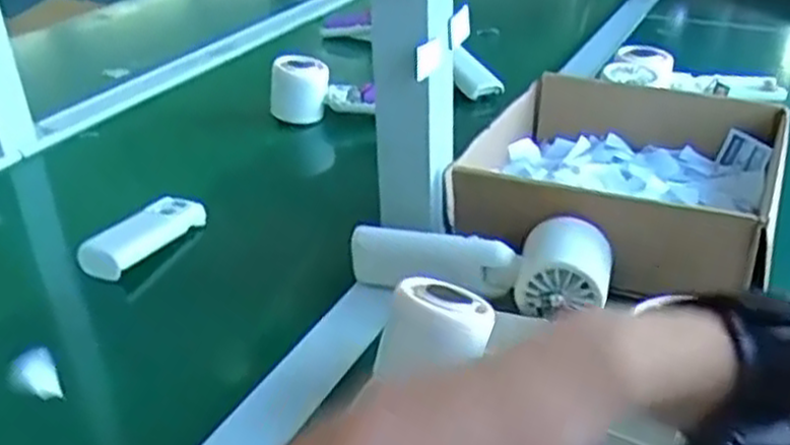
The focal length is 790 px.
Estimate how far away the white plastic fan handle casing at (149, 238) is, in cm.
60.6
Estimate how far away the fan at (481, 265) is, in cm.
50.5
